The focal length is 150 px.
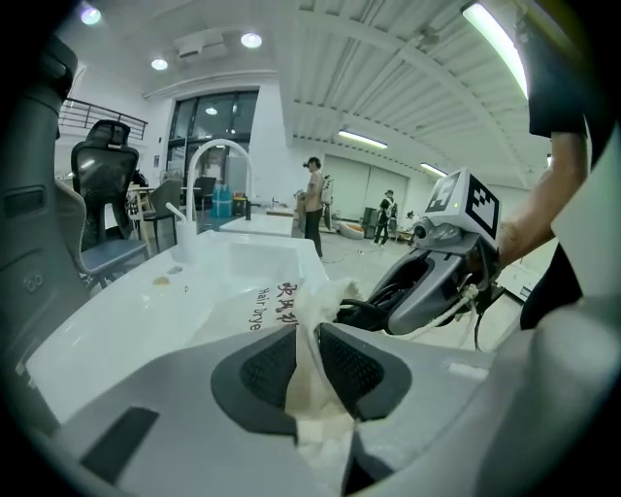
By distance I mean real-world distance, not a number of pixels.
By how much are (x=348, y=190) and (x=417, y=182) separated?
2.69 m

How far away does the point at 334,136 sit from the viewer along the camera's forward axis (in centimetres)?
335.2

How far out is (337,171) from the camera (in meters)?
4.31

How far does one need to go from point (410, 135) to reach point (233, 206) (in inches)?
191.21

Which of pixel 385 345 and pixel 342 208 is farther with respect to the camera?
pixel 342 208

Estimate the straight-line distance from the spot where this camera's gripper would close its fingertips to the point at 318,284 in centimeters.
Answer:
23.8

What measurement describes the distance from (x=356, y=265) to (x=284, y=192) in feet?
10.16

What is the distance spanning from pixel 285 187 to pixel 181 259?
4.35m

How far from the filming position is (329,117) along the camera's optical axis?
95.65 inches

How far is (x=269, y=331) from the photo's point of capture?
0.09 m

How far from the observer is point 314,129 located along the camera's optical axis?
3.08 m

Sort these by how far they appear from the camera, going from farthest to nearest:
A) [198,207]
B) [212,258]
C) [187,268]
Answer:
[198,207], [212,258], [187,268]

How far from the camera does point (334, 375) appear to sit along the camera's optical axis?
0.08m

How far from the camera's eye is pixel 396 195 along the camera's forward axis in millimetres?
4704

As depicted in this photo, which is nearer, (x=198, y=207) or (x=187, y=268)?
(x=187, y=268)

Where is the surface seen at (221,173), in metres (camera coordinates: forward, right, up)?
(3.901, -2.738, 2.427)

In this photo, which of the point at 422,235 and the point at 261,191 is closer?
the point at 422,235

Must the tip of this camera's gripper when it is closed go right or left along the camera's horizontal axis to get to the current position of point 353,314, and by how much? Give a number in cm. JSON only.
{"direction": "right", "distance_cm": 4.0}

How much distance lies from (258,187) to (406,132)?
4072mm

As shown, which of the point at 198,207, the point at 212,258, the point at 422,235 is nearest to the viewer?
the point at 422,235

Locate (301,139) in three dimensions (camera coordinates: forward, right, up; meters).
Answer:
(3.780, -0.238, 3.334)

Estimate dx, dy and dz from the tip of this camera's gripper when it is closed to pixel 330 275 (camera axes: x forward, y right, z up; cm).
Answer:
(200.3, 30.0, -30.6)

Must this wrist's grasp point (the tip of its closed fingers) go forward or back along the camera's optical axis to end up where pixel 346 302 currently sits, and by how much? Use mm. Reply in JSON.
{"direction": "forward", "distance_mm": 33}

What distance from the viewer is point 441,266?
11.4cm

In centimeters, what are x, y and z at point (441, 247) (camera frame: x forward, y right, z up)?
(13.2, 14.7, 0.4)

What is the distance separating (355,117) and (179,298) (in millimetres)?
3651

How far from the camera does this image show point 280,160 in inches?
154.68
